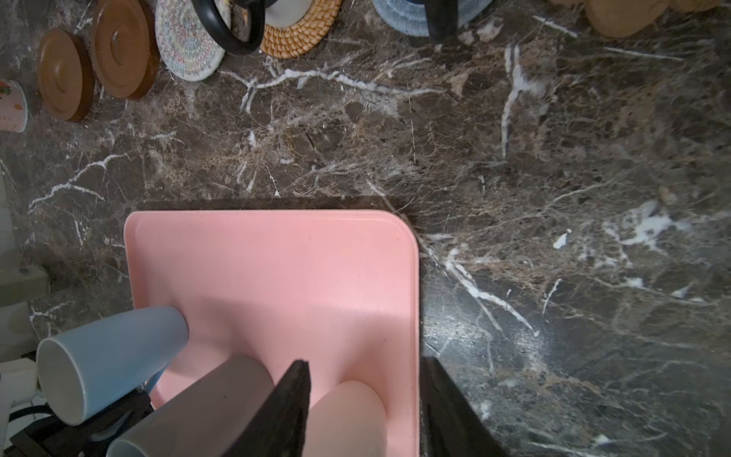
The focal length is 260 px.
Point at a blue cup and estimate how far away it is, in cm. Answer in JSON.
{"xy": [102, 357], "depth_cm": 24.2}
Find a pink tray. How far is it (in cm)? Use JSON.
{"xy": [285, 286], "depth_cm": 26.6}
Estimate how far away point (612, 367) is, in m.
0.179
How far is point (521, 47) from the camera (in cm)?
17.5
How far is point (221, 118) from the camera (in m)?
0.273
